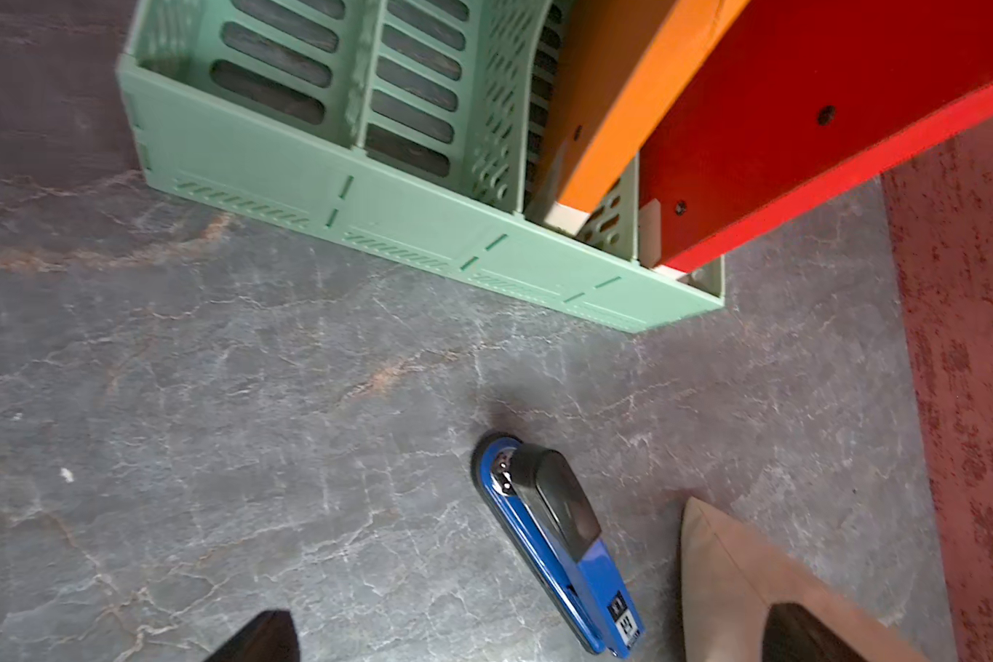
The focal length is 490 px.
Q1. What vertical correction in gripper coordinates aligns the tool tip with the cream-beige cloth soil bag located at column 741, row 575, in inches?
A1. Down 7.7 in.

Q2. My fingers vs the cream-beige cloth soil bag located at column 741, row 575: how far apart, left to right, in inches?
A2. Right 5.8 in.

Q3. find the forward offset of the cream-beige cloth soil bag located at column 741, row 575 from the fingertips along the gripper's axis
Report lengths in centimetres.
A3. 17.6 cm.

